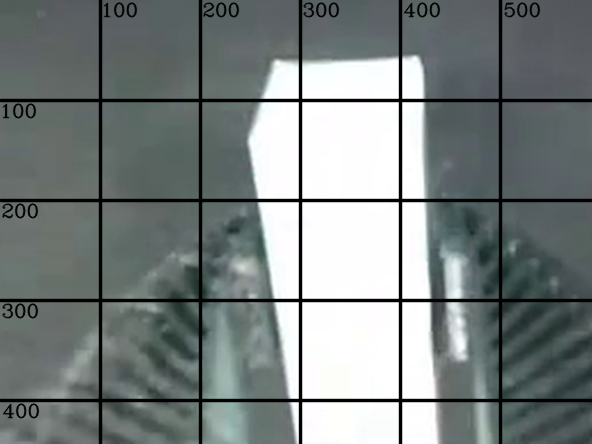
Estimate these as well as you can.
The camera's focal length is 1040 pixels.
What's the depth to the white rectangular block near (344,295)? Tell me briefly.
0.125m.
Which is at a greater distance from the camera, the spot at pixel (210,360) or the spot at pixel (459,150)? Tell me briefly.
Farther: the spot at pixel (459,150)
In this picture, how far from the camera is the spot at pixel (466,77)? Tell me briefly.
Estimated at 0.147m.
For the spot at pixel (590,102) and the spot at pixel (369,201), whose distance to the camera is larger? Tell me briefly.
I'd go with the spot at pixel (590,102).
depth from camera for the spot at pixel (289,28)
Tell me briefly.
The depth is 0.144m.
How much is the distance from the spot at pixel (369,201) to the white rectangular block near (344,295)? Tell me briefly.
It's about 0.013m.
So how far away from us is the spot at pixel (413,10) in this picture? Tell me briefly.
0.142m or so.
